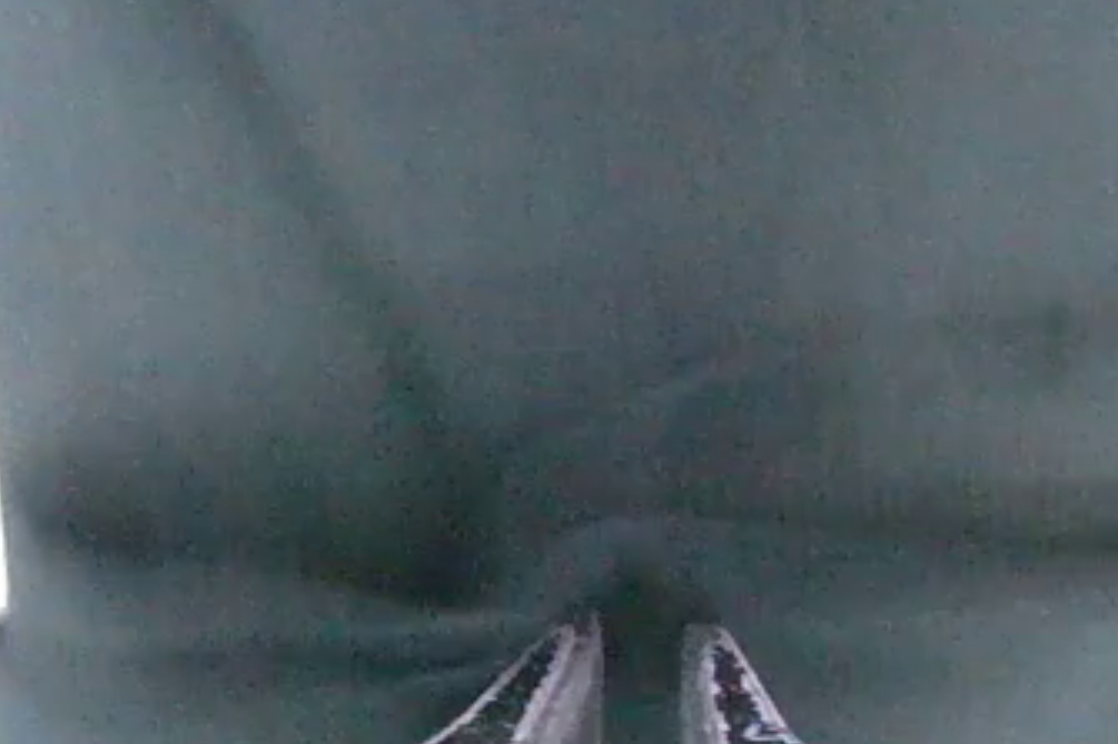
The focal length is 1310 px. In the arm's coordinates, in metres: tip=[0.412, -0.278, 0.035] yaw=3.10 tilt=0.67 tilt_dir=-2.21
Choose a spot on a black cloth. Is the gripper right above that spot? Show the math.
Black cloth: pixel (1052, 205)
Spot straight below the gripper: (595, 601)
Error right in the image ≈ 0.059 m
Error up in the image ≈ 0.046 m
Image right, in the arm's axes = (cos(yaw), sin(yaw)) = (cos(3.10), sin(3.10)) = (-0.999, 0.042)
Image up, in the arm's axes = (-sin(yaw), cos(yaw)) = (-0.042, -0.999)
Move = error right · image right + error up · image up = 0.059 · (-0.999, 0.042) + 0.046 · (-0.042, -0.999) = (-0.061, -0.043) m
Target = tip + move = (0.412, -0.278) + (-0.061, -0.043) = (0.351, -0.321) m
Distance to move = √((-0.061)² + (-0.043)²) = 0.075 m
Lined up (within 0.02 m)? 0.075 ≥ 0.02, so no
